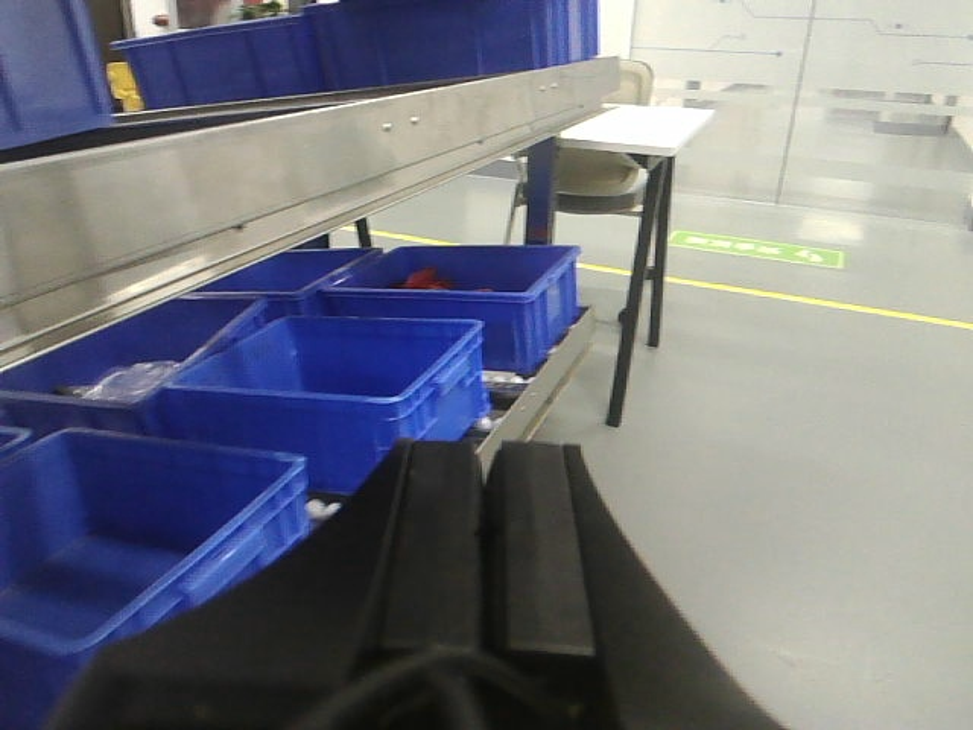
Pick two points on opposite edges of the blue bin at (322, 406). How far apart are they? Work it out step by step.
True size ≈ 52.9 cm
Endpoints: (161, 406), (487, 406)
Apparent size = 487 - 161 = 326 px
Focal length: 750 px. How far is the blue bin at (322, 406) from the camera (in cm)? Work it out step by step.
Distance = focal length * true size / apparent size = 750 * 52.9 / 326 = 121.7 cm
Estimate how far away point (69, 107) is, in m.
0.82
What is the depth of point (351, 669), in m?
0.07
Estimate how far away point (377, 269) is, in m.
1.70
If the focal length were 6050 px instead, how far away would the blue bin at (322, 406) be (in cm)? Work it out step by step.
Distance = focal length * true size / apparent size = 6050 * 52.9 / 326 = 981.7 cm
